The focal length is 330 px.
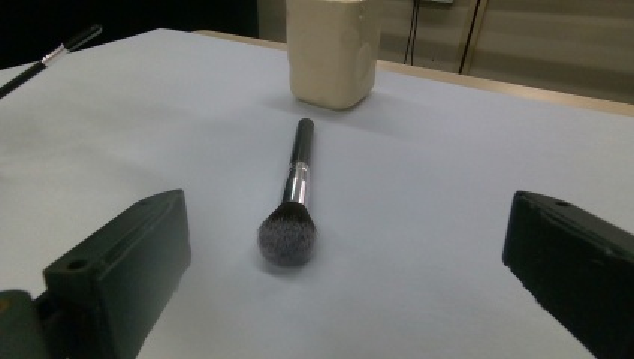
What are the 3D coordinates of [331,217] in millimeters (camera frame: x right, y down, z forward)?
(10, 27, 225)

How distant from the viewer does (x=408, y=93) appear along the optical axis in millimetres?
389

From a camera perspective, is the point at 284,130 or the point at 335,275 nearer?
the point at 335,275

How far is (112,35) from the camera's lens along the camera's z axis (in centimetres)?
104.1

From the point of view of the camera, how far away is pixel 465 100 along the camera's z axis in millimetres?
373

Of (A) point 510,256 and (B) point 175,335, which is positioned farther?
(B) point 175,335

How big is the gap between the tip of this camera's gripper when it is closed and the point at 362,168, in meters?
0.162

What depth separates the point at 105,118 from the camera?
0.343m

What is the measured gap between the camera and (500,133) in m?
0.313

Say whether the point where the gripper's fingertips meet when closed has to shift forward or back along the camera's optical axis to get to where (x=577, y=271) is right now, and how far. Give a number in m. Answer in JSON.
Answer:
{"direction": "back", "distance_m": 0.047}

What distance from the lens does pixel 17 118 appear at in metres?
0.345

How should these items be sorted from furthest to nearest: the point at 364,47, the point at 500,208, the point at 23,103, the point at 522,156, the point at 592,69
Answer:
the point at 592,69 → the point at 23,103 → the point at 364,47 → the point at 522,156 → the point at 500,208

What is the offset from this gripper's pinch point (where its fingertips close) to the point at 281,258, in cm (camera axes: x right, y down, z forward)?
(-2.9, 3.9, 7.6)

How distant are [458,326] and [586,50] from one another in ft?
4.787

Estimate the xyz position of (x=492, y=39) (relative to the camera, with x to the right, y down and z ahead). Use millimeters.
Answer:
(709, -559, 1297)

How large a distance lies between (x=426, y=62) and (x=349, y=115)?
1.289 m

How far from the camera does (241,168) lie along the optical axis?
272 mm

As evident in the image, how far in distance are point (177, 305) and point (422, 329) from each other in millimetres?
129

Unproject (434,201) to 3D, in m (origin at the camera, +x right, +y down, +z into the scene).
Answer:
(0.087, 0.017, 0.238)

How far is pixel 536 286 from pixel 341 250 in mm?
132

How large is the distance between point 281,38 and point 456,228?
5.594ft

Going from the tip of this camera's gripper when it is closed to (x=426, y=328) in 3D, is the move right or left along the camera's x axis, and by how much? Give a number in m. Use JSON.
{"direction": "right", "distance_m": 0.047}

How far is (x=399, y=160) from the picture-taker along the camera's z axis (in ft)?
0.914

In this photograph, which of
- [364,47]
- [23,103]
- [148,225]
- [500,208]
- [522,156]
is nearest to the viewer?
[148,225]

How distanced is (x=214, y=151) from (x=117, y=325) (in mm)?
244

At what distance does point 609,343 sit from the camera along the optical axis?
6.1 cm

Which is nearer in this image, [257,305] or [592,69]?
[257,305]
